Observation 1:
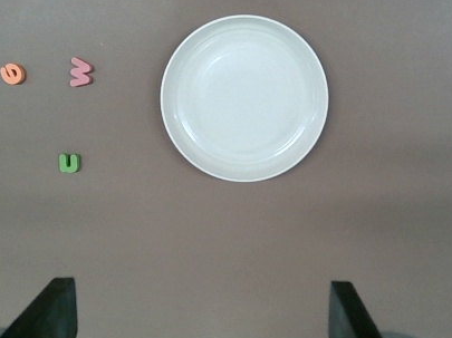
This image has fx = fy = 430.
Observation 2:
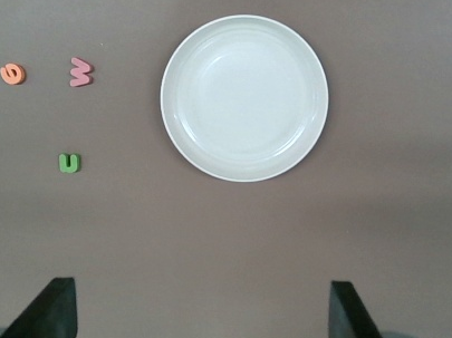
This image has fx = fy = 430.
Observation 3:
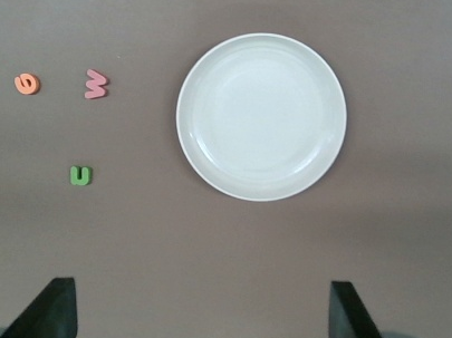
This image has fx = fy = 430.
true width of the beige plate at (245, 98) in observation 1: 20 cm
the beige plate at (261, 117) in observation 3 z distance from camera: 52 cm
